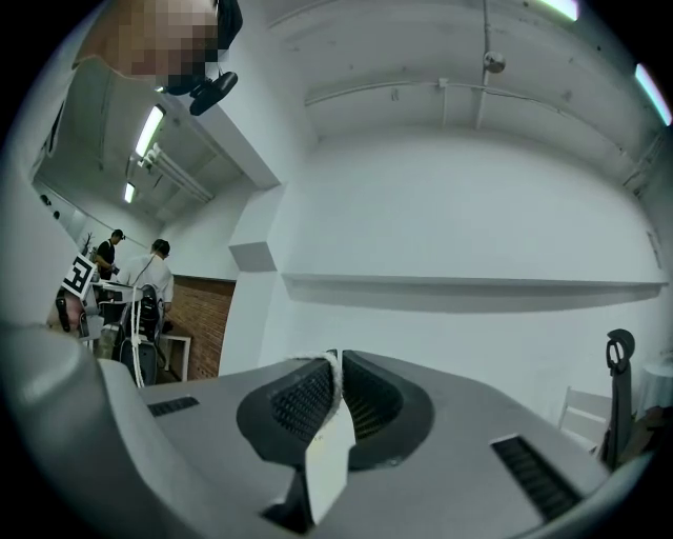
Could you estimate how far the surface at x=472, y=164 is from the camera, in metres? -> Around 0.854 metres
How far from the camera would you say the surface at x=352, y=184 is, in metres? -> Around 1.112 metres
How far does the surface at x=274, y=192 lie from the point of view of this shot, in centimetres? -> Around 108.6 centimetres
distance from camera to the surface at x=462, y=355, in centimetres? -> Around 66.4 centimetres
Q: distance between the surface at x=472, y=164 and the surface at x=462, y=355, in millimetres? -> Around 1308 millimetres
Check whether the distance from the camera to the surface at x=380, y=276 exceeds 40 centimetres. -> Yes
